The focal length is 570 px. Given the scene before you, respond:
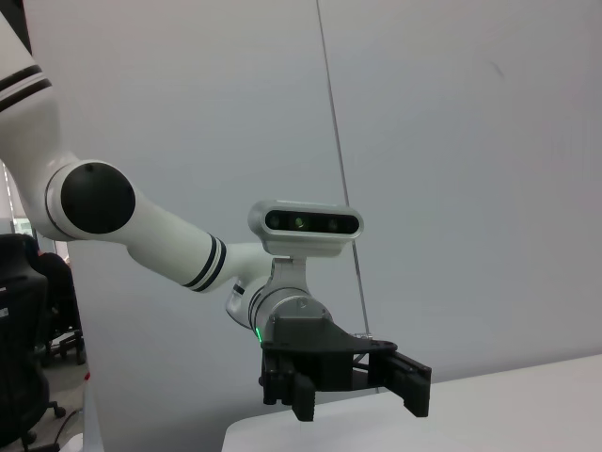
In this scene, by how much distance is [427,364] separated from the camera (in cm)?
88.0

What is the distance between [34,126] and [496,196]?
26.06 inches

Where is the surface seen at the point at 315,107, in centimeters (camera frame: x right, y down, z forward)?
(1.2, -17.7, 84.6)

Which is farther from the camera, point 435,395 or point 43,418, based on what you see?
point 43,418

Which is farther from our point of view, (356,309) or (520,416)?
(356,309)

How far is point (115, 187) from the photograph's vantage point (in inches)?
18.04

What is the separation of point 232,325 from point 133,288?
156mm

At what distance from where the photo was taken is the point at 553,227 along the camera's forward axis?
2.889 ft

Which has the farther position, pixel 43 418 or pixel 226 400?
pixel 43 418

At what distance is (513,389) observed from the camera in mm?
794

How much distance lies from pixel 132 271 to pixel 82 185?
16.28 inches

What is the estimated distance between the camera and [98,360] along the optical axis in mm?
844

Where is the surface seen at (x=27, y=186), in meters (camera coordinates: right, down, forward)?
(-0.219, -0.032, 0.450)

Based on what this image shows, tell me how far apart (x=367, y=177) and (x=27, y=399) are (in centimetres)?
245.2

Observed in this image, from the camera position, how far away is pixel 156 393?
85.1 cm

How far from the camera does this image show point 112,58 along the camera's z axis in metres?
0.823

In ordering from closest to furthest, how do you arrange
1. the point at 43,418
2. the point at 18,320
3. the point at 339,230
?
the point at 339,230, the point at 18,320, the point at 43,418

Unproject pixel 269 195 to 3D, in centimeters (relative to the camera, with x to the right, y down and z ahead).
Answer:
(-5.7, -4.8, 84.9)

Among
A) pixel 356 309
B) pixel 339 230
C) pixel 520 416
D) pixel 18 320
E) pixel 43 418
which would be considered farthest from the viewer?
pixel 43 418

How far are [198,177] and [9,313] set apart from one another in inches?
81.25

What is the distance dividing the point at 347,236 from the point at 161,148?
0.444 meters

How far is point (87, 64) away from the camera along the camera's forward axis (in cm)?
82.1

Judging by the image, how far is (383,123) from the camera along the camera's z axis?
855 mm
